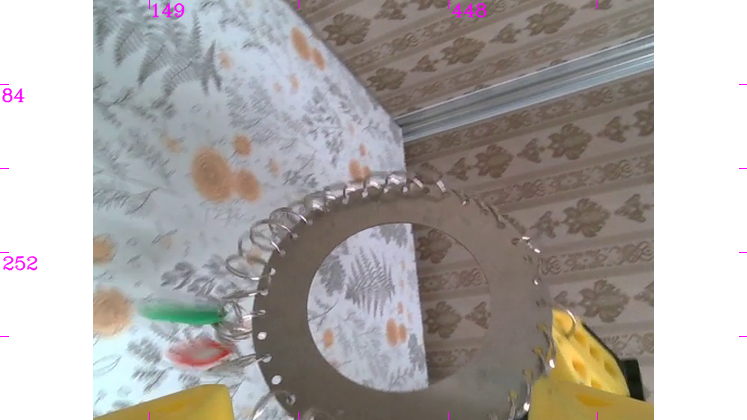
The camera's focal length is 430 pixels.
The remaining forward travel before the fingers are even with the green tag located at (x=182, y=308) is 183 mm.
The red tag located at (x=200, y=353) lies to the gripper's left.
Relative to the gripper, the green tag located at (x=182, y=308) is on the left.
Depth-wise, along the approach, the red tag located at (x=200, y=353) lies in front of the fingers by 174 mm.
